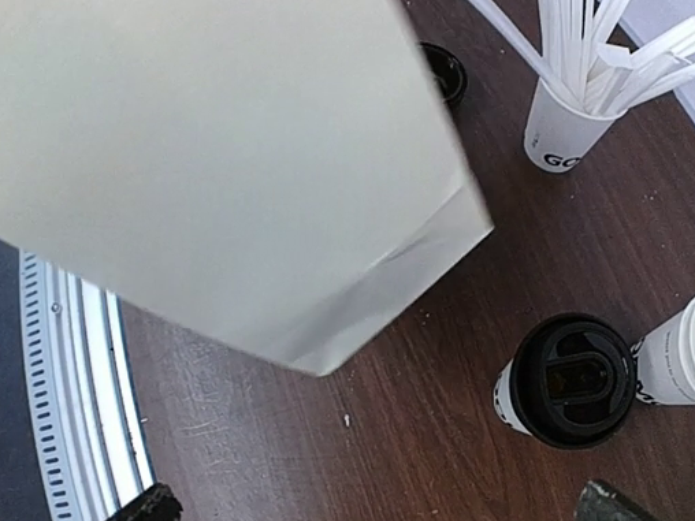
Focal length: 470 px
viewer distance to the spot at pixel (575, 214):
42 cm
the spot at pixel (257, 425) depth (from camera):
37 cm
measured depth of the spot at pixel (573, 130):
36 cm
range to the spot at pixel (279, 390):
38 cm
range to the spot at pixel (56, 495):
35 cm
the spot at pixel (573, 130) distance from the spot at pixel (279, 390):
34 cm
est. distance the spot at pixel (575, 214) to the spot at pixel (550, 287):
9 cm
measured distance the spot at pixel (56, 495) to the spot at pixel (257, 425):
22 cm
